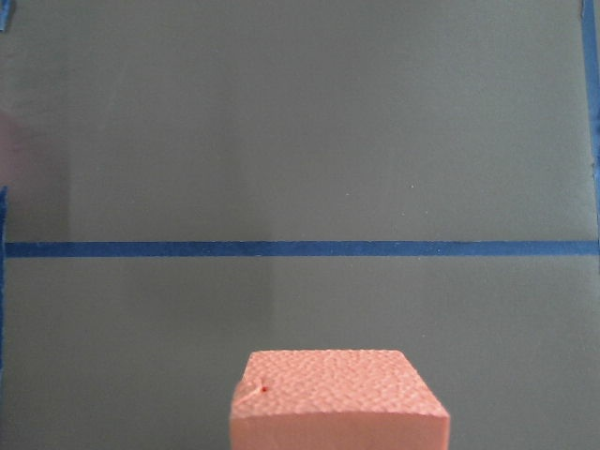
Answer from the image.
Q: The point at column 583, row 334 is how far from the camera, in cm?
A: Roughly 28.5 centimetres.
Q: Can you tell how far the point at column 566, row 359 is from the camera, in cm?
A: It's roughly 28.4 centimetres from the lens.
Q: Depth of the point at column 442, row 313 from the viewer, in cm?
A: Looks like 28.3 centimetres.
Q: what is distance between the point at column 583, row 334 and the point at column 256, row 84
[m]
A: That's roughly 0.272 metres.
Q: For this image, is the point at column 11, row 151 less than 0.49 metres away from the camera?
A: yes
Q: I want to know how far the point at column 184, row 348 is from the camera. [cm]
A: Roughly 27.8 centimetres.
